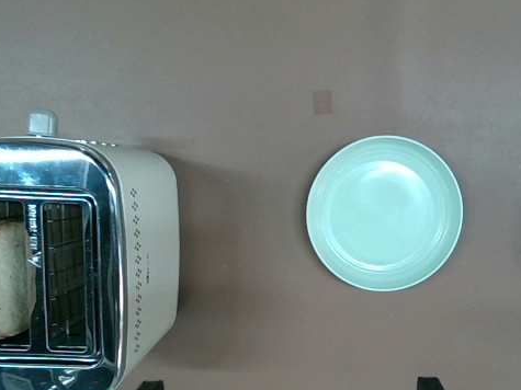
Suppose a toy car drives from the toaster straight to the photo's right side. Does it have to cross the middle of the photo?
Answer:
yes
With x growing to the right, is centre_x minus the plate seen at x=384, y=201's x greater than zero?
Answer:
no
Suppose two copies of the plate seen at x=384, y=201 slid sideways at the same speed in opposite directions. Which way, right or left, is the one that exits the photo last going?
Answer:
left
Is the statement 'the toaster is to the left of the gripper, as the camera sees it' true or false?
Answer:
true
